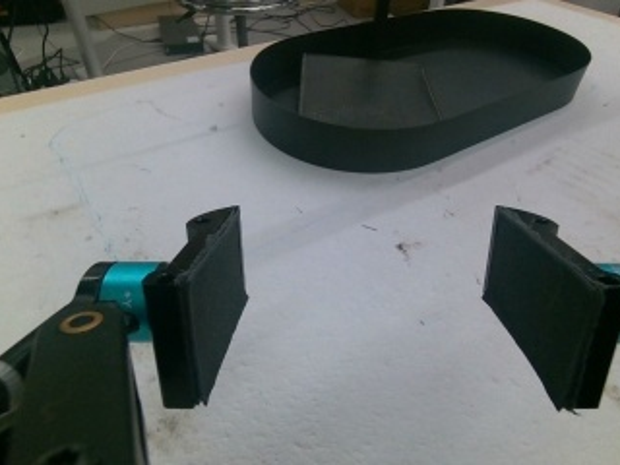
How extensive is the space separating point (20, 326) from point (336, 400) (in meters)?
0.13

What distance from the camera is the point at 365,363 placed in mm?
163

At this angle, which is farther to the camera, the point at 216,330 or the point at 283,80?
the point at 283,80

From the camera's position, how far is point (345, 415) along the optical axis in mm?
148

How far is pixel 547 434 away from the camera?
14.3 centimetres

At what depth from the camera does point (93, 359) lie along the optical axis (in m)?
0.06

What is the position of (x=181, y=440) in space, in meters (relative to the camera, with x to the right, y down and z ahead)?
(-0.043, 0.070, 0.142)

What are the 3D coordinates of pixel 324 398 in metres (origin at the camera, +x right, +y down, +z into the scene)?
(0.005, 0.060, 0.153)

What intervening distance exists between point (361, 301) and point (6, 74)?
1.52m

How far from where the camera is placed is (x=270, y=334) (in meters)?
0.17

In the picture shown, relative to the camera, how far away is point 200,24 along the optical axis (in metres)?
2.08

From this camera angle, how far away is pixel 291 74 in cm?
33.5

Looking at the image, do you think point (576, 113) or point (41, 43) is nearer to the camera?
point (576, 113)

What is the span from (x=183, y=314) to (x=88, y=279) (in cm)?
2.4

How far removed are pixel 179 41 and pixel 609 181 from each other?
209.0 cm

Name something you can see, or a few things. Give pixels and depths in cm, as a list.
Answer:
- black oval tray (355, 146): 24.1 cm

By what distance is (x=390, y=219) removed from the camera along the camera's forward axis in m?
0.22

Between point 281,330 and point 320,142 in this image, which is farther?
point 320,142
